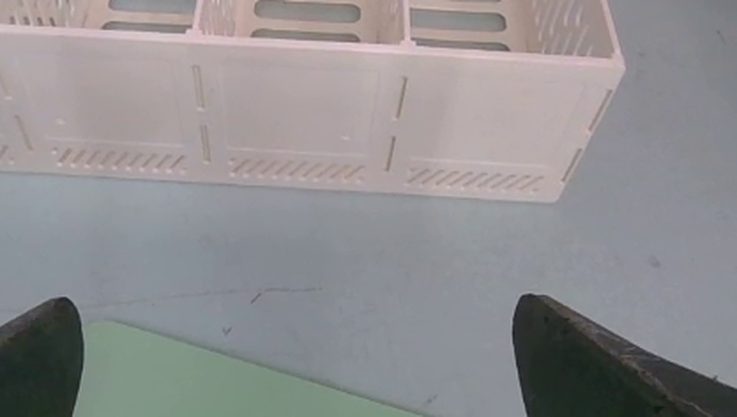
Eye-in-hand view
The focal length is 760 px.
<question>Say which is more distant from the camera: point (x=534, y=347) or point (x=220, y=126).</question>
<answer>point (x=220, y=126)</answer>
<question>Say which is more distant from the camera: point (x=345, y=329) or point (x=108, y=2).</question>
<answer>point (x=108, y=2)</answer>
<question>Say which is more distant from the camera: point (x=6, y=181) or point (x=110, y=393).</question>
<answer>point (x=6, y=181)</answer>
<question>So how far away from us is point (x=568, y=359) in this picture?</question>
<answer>4.9 in</answer>
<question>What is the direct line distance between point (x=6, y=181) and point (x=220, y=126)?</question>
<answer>4.4 in</answer>
